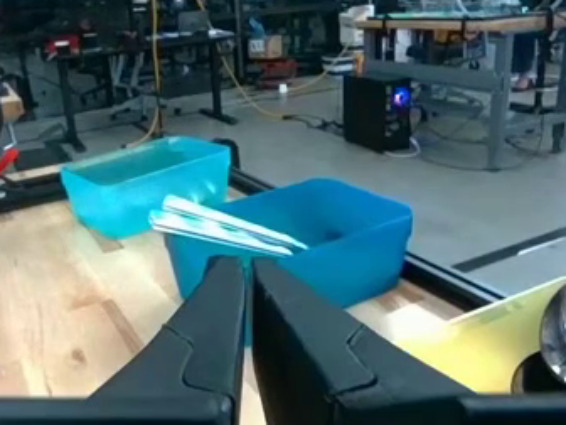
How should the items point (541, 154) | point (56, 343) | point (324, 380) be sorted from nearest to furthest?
point (324, 380) → point (56, 343) → point (541, 154)

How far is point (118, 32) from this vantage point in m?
4.17

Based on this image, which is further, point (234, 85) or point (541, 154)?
point (234, 85)

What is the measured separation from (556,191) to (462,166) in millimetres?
561

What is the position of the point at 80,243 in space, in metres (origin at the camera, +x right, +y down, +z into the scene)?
(-0.216, 0.033, 0.560)

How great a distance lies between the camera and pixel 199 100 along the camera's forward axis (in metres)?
5.04

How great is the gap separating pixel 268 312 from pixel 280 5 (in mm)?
5288

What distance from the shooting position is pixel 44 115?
13.864 feet

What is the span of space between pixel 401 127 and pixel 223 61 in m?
2.01

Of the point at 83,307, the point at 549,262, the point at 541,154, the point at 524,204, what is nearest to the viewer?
the point at 83,307

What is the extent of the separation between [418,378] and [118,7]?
4549 mm

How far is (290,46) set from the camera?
17.463 ft

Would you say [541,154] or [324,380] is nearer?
[324,380]

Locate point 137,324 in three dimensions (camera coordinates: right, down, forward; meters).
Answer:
(-0.115, 0.088, 0.423)

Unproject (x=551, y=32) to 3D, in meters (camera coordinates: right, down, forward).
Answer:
(1.502, -1.021, 3.295)

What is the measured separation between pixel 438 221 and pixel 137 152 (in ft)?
7.13

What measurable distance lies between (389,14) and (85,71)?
2460 mm

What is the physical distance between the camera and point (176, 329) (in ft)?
0.24

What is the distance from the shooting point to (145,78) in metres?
4.80

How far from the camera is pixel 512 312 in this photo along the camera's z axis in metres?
0.34

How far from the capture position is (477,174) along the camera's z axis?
3305mm

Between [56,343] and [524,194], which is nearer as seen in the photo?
[56,343]

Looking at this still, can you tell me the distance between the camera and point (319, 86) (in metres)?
5.42
